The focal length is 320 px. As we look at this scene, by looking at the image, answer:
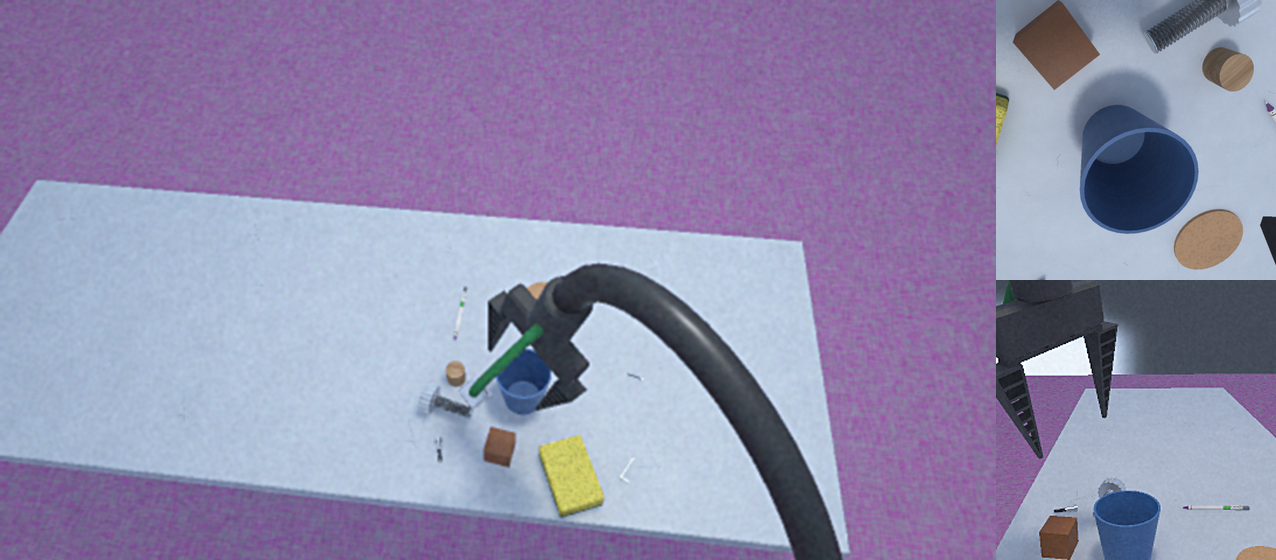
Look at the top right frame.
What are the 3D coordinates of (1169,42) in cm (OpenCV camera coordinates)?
(2.6, -7.6, 25.3)

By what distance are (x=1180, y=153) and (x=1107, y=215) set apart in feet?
0.242

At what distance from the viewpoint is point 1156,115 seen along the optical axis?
12.23 inches

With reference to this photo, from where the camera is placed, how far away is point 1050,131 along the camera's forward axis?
0.287 m

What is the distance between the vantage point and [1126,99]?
29.5 cm

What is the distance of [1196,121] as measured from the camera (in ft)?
1.069

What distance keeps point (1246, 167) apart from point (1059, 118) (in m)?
0.217

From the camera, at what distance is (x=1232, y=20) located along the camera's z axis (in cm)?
25.9

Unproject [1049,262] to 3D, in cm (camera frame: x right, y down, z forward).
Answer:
(-9.4, 13.3, 35.0)

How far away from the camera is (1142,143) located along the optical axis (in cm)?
31.5

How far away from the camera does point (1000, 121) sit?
0.240 metres

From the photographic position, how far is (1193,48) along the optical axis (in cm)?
29.2

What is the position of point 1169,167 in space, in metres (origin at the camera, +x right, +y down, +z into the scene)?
(0.028, 0.023, 0.274)

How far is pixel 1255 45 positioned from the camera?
30.8cm

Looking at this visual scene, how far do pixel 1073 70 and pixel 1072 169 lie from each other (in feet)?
0.373

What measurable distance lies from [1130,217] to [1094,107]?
102 millimetres

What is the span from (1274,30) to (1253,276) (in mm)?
335
